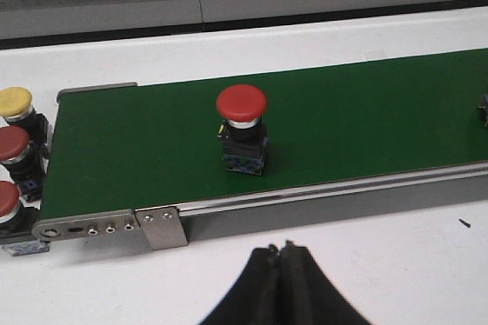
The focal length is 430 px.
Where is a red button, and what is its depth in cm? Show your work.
Pixel: (242, 102)
Endpoints: (217, 103), (266, 103)
Apparent span = 266 - 217 = 49 px
Real span ≈ 3.7 cm
Depth = focal length * real span / apparent span = 430 * 3.7 / 49 = 32.5 cm
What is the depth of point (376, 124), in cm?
40.6
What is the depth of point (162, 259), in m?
0.399
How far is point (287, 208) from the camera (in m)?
0.434
